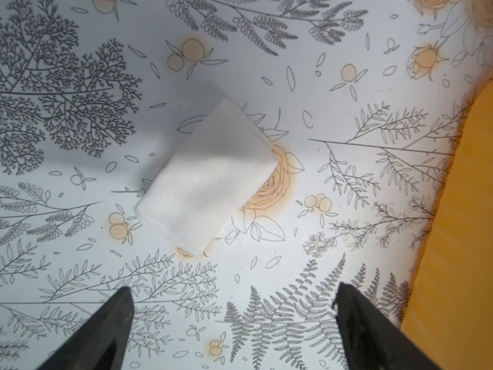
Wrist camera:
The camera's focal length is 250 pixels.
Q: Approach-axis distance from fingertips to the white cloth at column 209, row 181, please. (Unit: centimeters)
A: 5.9cm
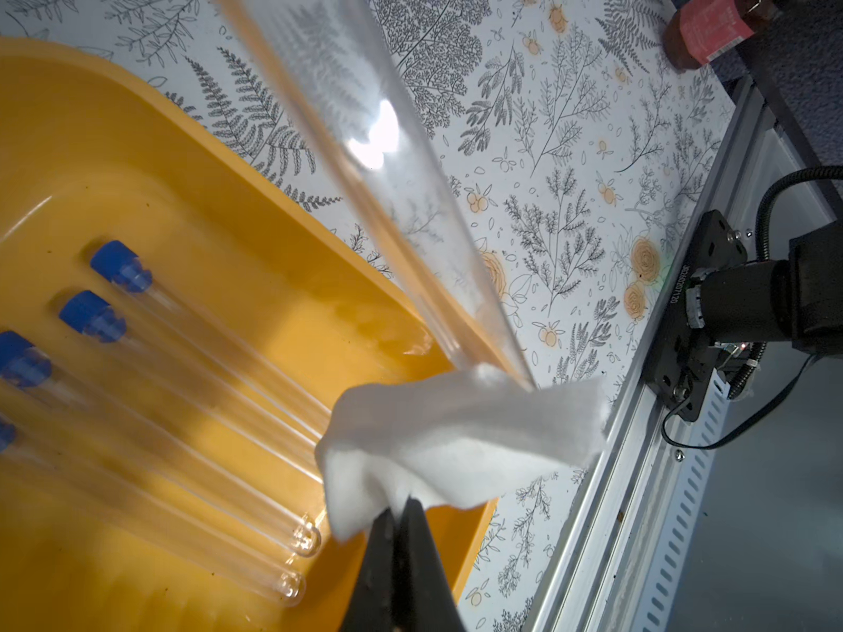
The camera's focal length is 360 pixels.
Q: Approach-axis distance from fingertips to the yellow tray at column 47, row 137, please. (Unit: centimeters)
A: 8.6cm
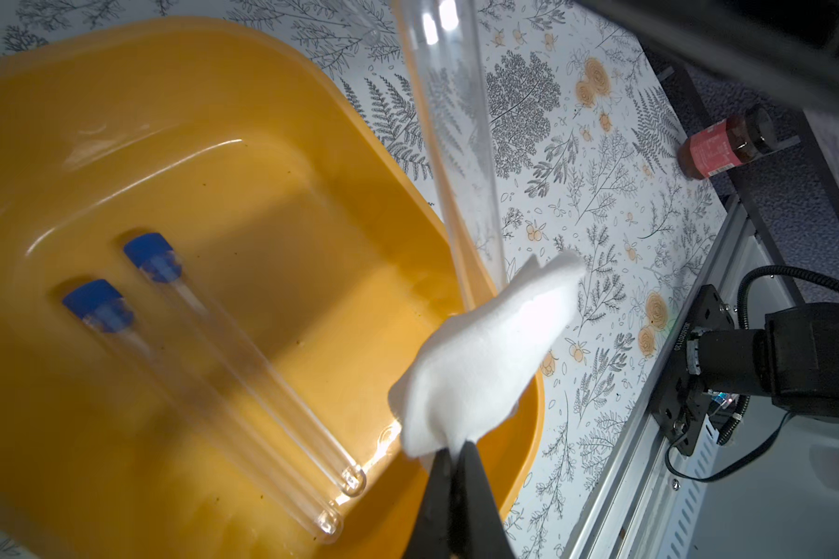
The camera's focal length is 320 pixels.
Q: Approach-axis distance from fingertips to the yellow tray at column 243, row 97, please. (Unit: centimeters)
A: 11.4cm
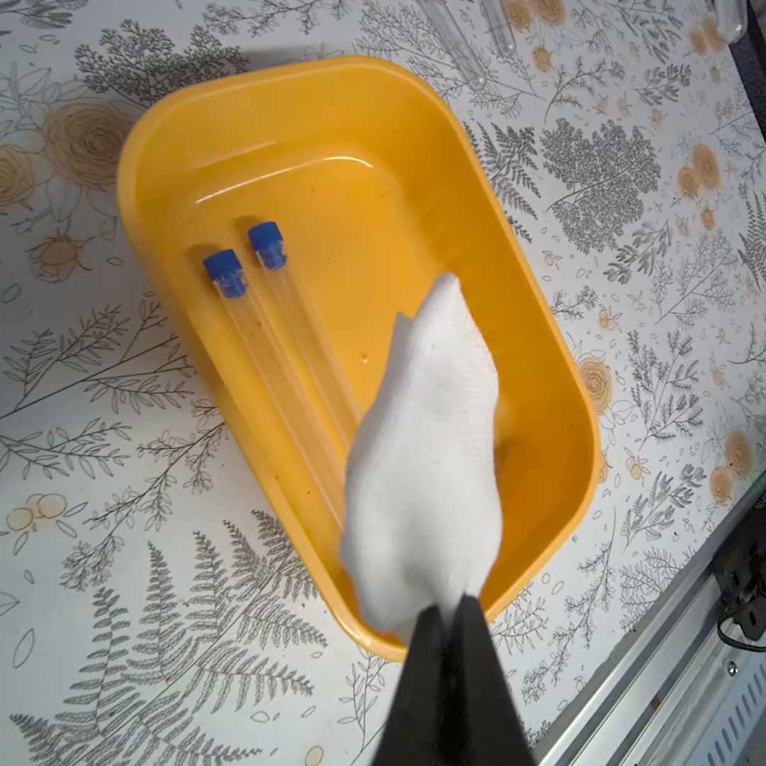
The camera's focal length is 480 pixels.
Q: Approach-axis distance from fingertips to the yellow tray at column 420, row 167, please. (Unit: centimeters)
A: 22.8cm
